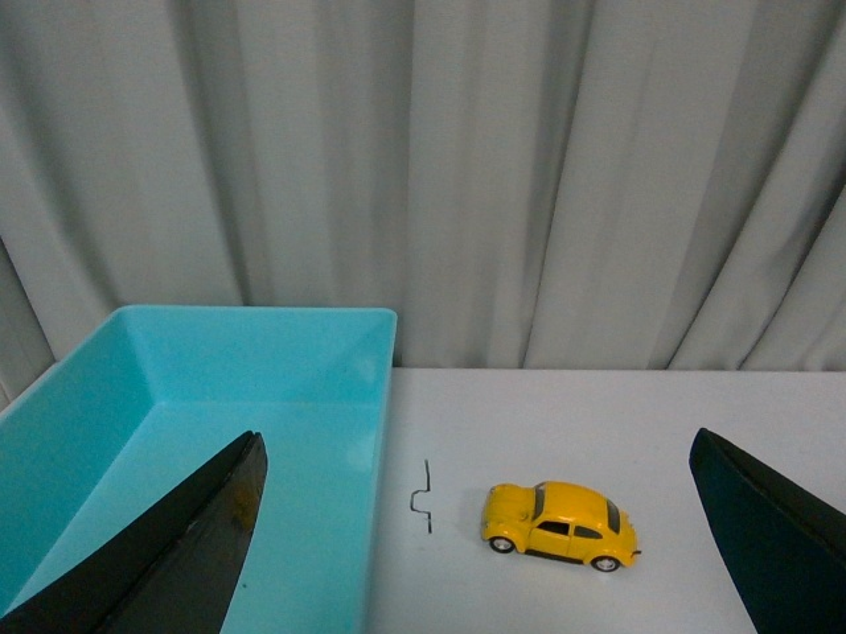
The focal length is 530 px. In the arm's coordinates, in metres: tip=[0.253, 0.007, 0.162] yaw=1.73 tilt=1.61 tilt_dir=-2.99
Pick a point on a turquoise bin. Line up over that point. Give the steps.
Turquoise bin: pixel (200, 436)
Where the gripper would land: below the picture
Offset right in the picture ≈ -0.196 m
Offset up in the picture ≈ 0.282 m
Picture right, in the arm's axes = (cos(yaw), sin(yaw)) = (cos(1.73), sin(1.73)) = (-0.159, 0.987)
Picture up, in the arm's axes = (-sin(yaw), cos(yaw)) = (-0.987, -0.159)
Move = offset right × picture right + offset up × picture up = -0.196 × (-0.159, 0.987) + 0.282 × (-0.987, -0.159) = (-0.247, -0.238) m
Goal = tip + move = (0.253, 0.007) + (-0.247, -0.238) = (0.006, -0.231) m
Distance to move = √((-0.247)² + (-0.238)²) = 0.343 m
Lined up already (within 0.02 m)? 0.343 ≥ 0.02, so no
